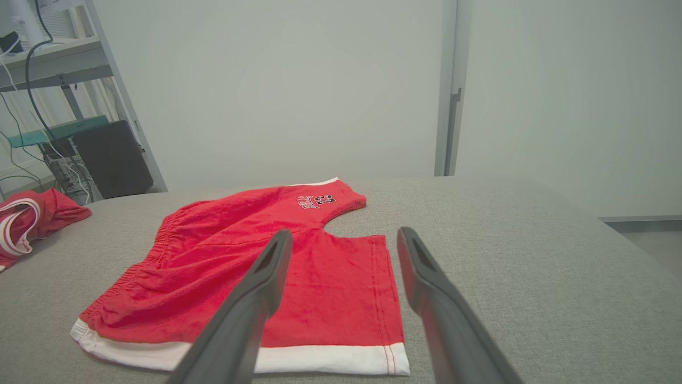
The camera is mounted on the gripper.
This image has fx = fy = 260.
Let me know how far beyond the point at column 588, row 337 the point at column 412, row 76 sits along the viewing direction. Report lengths in cm. About 48.9cm.
Relative to the camera, is the point at column 478, row 210 farther off than the point at column 105, row 328? Yes or no? Yes.
distance from camera to the point at column 131, row 95? Report lengths in cm. About 79.9cm.
How far away from the viewer does the point at column 460, row 38 sit? Report lengths in cm. About 64.0cm.
What's the distance between the point at column 478, row 210 and the point at column 210, row 339? Report lengths in cm. About 39.2cm.
depth from camera for the point at column 210, row 339
Report lengths in cm. About 6.1cm.
